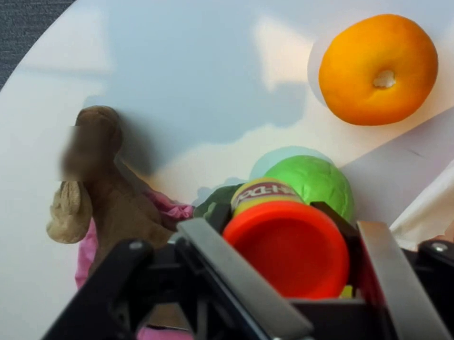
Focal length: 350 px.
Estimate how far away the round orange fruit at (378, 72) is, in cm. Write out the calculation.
Actual span ≈ 7.1 cm
Edges: (362, 21), (395, 122)
Span in the image = √((395 - 362)² + (122 - 21)²) = 106 px
Depth = focal length · actual span / span in the image = 350 · 7.1 / 106 = 23.4 cm
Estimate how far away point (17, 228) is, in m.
0.389
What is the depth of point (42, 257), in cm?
40.4
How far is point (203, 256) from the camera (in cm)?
10.6
